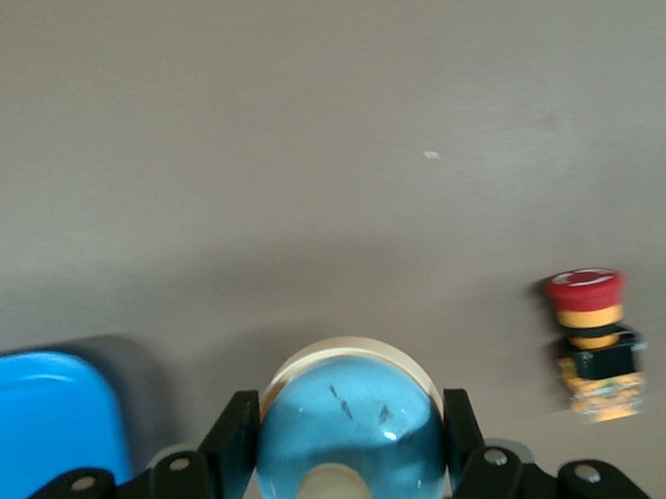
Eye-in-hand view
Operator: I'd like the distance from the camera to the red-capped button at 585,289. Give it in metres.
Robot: 0.253 metres
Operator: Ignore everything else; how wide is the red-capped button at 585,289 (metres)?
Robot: 0.038 metres
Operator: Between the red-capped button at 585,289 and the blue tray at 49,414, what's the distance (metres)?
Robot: 0.319 metres
